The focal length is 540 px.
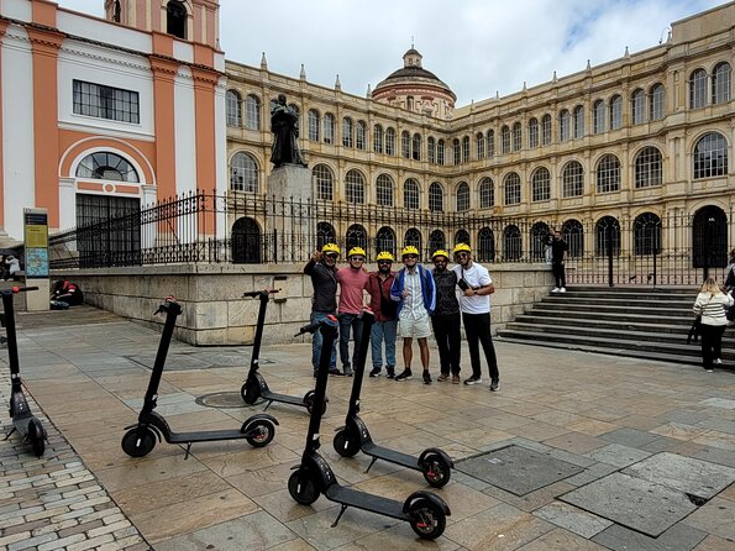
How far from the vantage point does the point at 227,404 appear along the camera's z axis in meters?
5.60

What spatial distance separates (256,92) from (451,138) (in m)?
21.3

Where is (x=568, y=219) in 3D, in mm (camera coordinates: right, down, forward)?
(16485, -4605, 44532)

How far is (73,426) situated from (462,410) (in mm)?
3724

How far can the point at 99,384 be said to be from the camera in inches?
250

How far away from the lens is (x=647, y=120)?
132 feet

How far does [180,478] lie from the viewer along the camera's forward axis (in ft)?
12.2

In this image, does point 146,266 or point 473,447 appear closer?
point 473,447

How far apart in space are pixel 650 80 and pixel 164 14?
33.7m

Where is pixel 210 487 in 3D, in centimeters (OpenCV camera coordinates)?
(-104, 141, 356)

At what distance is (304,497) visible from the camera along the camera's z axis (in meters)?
3.28

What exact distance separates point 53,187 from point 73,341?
1867 centimetres

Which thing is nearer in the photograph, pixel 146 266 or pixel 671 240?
pixel 146 266

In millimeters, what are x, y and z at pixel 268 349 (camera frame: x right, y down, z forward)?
(-1773, 1317, 9641)

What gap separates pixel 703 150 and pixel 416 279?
125 ft

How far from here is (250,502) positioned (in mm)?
3341

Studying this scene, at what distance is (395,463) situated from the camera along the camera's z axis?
3795 millimetres

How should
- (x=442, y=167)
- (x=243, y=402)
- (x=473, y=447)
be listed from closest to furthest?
1. (x=473, y=447)
2. (x=243, y=402)
3. (x=442, y=167)

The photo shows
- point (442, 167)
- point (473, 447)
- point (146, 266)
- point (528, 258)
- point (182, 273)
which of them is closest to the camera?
point (473, 447)

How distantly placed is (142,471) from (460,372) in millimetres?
5117

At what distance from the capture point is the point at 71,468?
3.80 metres

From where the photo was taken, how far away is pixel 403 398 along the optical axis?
6.19 m

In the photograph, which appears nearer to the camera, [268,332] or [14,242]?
[268,332]
